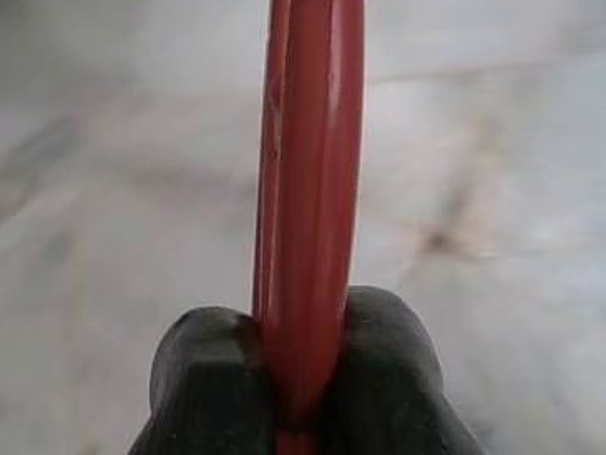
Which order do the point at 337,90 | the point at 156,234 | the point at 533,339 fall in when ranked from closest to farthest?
the point at 337,90 → the point at 533,339 → the point at 156,234

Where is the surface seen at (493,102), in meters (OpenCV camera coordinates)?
(0.223, -0.146, 0.843)

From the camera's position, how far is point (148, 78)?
882mm

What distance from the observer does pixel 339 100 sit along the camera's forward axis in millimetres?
72

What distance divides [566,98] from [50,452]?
2.394 feet

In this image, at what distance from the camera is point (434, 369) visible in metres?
0.07

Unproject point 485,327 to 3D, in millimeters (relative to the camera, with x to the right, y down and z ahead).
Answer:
(187, 105, 713)

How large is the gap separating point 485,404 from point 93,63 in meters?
0.65

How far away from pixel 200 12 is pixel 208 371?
0.90 m

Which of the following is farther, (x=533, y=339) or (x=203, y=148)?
(x=203, y=148)

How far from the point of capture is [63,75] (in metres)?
0.90

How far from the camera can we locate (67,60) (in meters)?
0.91

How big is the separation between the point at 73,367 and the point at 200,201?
0.815ft

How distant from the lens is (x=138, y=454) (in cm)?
6.2

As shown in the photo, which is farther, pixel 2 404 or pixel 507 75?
pixel 507 75

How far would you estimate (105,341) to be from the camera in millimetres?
766

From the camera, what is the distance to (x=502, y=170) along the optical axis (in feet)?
2.63

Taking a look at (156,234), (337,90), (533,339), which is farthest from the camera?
(156,234)

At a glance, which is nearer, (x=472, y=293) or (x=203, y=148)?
(x=472, y=293)

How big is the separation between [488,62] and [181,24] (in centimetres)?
39.2

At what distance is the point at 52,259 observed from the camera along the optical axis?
808mm

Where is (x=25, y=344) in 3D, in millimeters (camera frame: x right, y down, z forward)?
(-333, 140, 773)

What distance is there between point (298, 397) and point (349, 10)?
41 millimetres
